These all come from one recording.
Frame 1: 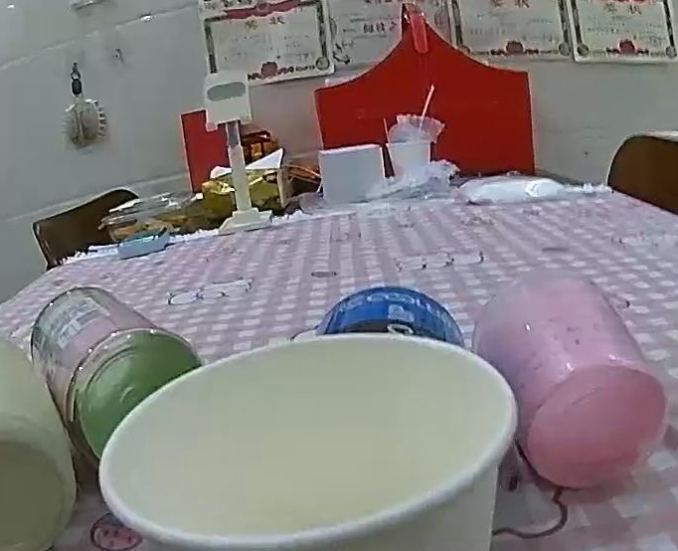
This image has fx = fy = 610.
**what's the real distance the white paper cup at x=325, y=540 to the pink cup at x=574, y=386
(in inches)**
Around 5.4 inches.

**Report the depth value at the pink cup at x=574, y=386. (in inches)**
Around 7.4 inches.

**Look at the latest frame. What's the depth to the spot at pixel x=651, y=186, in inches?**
Around 36.0 inches.

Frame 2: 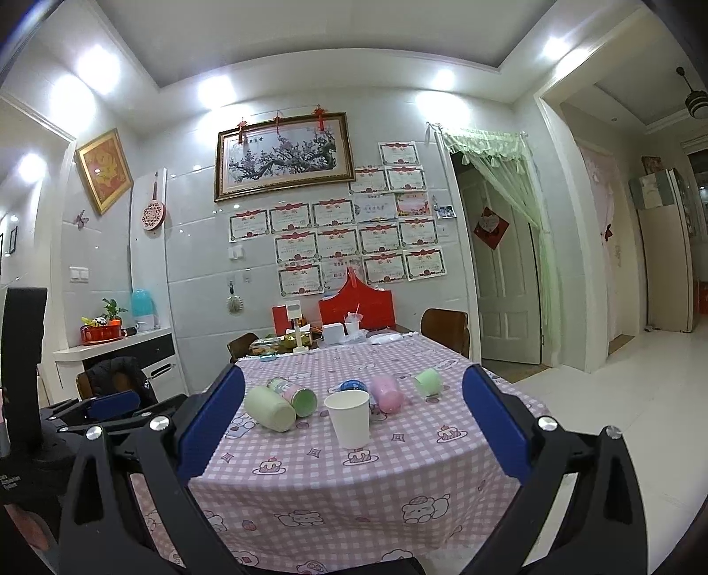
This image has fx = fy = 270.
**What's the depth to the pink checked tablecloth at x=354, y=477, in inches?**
Around 12.6 inches.

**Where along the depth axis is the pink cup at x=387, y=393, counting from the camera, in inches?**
Around 19.9 inches.

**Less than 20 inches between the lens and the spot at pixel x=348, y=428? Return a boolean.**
True

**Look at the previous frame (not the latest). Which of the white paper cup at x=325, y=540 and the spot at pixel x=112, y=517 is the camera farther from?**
The spot at pixel x=112, y=517.

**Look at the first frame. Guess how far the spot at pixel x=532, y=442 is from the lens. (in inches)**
Around 7.7 inches.

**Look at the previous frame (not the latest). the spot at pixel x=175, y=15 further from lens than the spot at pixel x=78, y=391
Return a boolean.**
True

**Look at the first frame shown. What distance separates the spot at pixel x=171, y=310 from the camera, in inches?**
Around 20.2 inches.

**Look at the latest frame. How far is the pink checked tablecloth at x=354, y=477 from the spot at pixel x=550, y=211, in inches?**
Around 97.3 inches.

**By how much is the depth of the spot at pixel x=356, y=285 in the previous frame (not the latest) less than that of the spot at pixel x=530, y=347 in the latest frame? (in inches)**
64.6 inches.

